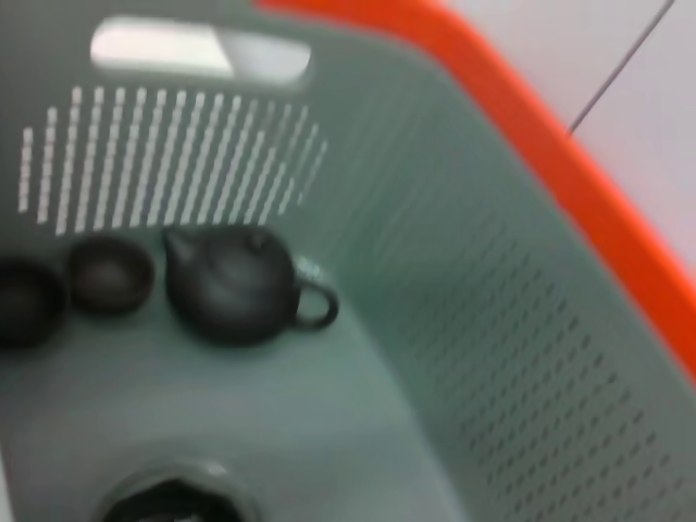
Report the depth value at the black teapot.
36.4 cm.
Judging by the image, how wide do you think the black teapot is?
7.9 cm.
